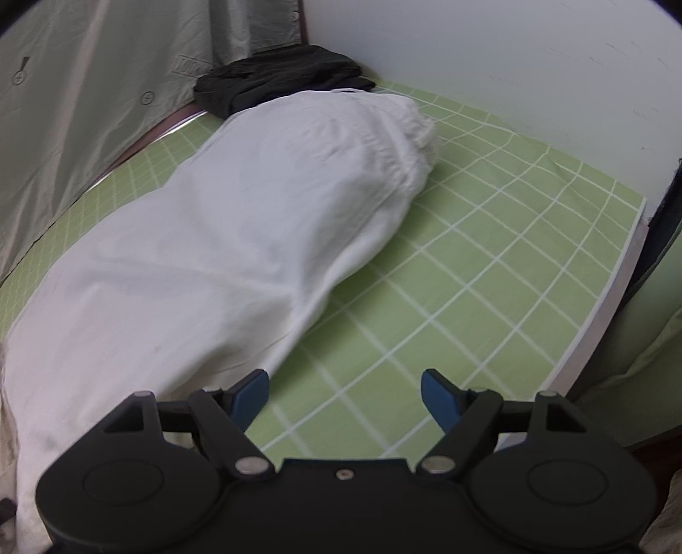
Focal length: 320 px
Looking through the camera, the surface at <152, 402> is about 73 millimetres away.
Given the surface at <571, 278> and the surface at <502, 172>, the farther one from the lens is the surface at <502, 172>.
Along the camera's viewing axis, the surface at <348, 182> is 213 millimetres out.
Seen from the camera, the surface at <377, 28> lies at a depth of 386 millimetres.
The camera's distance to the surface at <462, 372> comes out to 185 millimetres.
